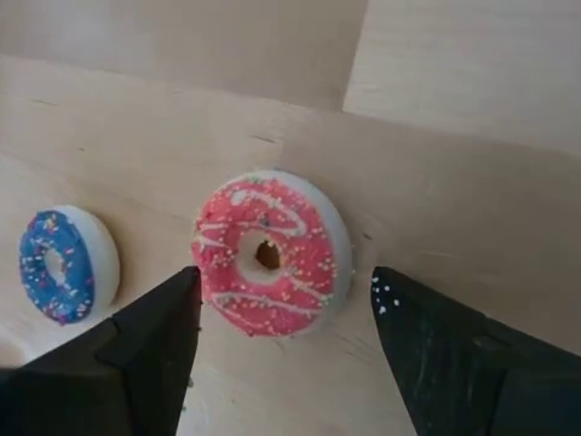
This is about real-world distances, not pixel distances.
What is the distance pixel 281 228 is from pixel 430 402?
5.2 centimetres

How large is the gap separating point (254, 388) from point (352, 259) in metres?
0.06

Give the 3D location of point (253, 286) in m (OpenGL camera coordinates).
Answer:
(-0.011, -0.020, -0.112)

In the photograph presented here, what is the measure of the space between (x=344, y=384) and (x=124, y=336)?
0.257 feet

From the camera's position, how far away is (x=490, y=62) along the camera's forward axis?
3.74 inches

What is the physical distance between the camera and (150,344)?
0.06 metres

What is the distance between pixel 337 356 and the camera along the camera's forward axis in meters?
0.12

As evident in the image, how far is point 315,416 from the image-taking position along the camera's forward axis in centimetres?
12.5

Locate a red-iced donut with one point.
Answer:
[269,252]

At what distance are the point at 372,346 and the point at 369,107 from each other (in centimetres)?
6.7

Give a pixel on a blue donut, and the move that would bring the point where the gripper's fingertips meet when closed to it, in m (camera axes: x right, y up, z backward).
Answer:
(65, 263), offset (-0.087, 0.001, -0.033)

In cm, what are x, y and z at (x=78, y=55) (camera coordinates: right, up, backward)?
(-8.8, 6.8, -15.4)

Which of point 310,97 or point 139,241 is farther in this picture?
point 139,241

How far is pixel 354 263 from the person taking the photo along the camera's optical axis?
11.4 cm

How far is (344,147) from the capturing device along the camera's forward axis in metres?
0.11

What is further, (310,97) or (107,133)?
(107,133)

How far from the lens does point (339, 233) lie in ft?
0.34

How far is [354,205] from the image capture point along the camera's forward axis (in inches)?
4.43

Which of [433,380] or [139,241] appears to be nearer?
[433,380]
